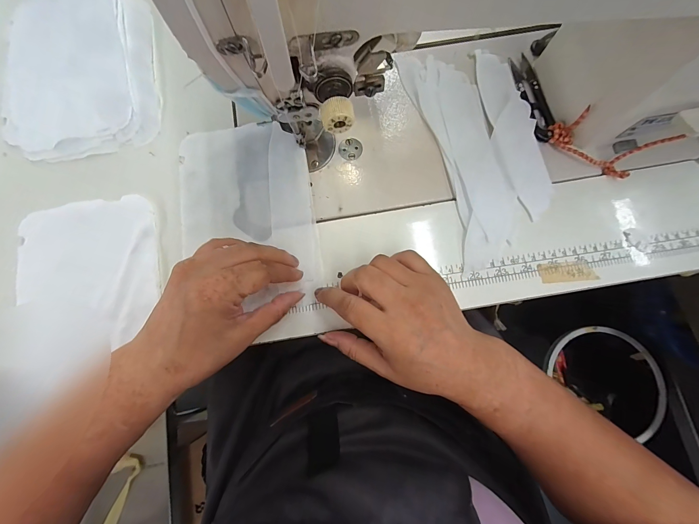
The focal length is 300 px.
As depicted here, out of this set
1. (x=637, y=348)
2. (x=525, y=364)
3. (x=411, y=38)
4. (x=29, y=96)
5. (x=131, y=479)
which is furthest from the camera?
(x=637, y=348)

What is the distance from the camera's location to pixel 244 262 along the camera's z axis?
0.720ft

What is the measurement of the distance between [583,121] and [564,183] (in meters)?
0.055

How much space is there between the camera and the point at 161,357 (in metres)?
0.196

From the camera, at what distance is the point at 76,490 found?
19.3 cm

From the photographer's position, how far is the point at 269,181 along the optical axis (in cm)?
30.2

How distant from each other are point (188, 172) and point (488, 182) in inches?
11.91

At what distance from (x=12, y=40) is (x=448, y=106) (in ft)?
1.543

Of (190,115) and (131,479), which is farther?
(131,479)

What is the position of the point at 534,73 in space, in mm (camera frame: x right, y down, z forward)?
(196, -201, 318)

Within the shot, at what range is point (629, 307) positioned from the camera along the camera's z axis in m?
0.750

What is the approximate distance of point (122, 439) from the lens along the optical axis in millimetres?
197

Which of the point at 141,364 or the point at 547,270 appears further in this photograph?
the point at 547,270

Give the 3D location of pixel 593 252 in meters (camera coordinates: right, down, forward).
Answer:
(0.233, -0.009, 0.285)

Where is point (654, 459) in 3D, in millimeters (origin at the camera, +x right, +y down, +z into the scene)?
(236, 153, 231)

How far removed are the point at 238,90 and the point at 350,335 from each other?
19.9 cm

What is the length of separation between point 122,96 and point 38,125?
93 mm

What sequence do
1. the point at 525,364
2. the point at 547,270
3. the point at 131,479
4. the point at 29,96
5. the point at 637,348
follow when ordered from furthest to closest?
the point at 637,348
the point at 131,479
the point at 29,96
the point at 547,270
the point at 525,364

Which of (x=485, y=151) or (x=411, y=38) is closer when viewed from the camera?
(x=411, y=38)

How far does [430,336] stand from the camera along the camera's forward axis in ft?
0.725

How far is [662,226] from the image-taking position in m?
0.288

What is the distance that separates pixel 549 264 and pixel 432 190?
131mm

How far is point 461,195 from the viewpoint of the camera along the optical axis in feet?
0.962
